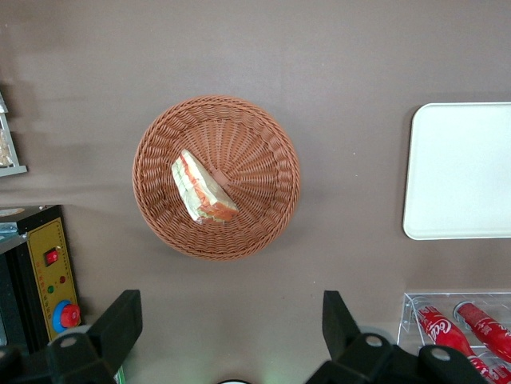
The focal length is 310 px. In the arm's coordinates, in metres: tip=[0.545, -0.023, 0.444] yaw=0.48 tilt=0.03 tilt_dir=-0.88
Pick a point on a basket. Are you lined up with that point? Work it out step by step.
Basket: at (236, 140)
Where the gripper would land: (248, 180)
Gap right in the image ≈ -0.021 m
Gap up in the image ≈ 0.075 m
Image right, in the arm's axes = (cos(yaw), sin(yaw)) = (cos(0.48), sin(0.48)) = (0.887, 0.462)
Image up, in the arm's axes = (-sin(yaw), cos(yaw)) = (-0.462, 0.887)
Move = gap right · image right + gap up · image up = -0.021 · (0.887, 0.462) + 0.075 · (-0.462, 0.887) = (-0.053, 0.057) m
Target = tip + move = (0.545, -0.023) + (-0.053, 0.057) = (0.492, 0.034) m
Length of the move = √((-0.053)² + 0.057²) = 0.078 m
Lined up (within 0.02 m)? 0.078 ≥ 0.02, so no
